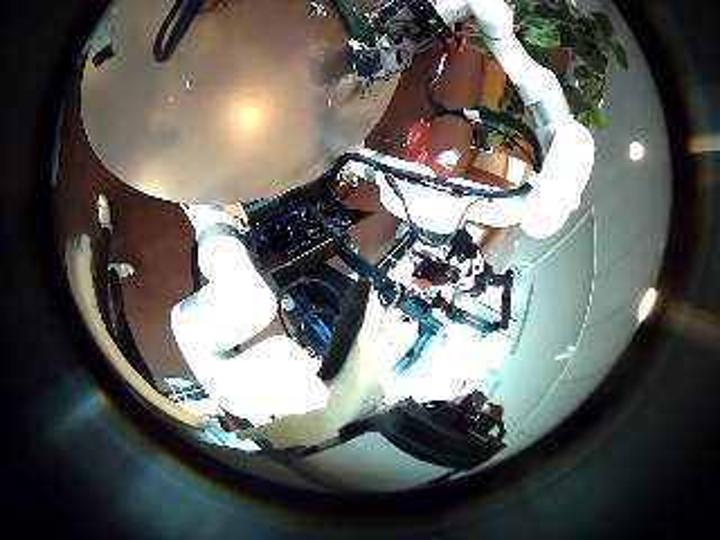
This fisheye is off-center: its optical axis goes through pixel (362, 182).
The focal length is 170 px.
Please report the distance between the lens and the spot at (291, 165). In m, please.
0.383m.
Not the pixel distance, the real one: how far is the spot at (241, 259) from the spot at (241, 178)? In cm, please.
17.0cm.
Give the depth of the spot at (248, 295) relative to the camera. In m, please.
0.160m.
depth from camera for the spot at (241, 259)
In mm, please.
213mm.
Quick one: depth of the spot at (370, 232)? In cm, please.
250.4cm.
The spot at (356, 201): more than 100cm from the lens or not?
Yep.
